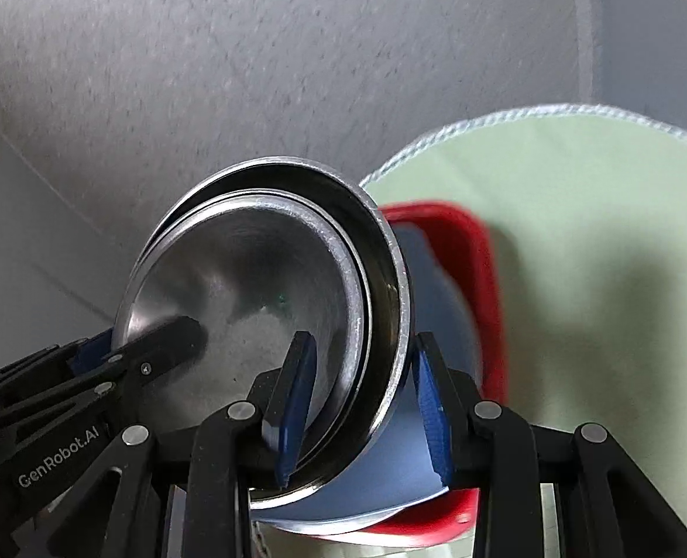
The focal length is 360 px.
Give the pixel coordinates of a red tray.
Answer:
[476, 274]

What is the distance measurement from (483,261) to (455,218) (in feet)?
0.122

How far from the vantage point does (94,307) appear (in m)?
0.903

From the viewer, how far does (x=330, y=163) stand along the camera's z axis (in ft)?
3.621

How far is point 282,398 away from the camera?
0.090 metres

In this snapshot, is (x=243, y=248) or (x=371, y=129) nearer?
(x=243, y=248)

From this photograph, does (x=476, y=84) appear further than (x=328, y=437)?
Yes

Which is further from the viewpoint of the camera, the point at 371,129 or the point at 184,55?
the point at 371,129

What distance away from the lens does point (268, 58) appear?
786 mm

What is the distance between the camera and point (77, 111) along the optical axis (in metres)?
0.701

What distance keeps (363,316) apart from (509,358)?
0.574ft

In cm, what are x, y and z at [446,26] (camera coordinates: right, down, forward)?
(28.5, -70.9, 80.5)

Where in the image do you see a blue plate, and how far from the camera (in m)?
(388, 459), 0.154 m

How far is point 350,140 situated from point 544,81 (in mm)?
748

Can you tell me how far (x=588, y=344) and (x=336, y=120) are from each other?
943 millimetres

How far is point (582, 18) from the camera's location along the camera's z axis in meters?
0.782

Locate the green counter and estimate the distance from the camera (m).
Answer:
(631, 274), 0.225 m

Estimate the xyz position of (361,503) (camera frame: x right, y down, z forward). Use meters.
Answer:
(0.007, 0.106, 0.146)

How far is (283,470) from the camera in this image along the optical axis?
0.074 m

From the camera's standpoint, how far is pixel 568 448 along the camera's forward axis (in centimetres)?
6.7
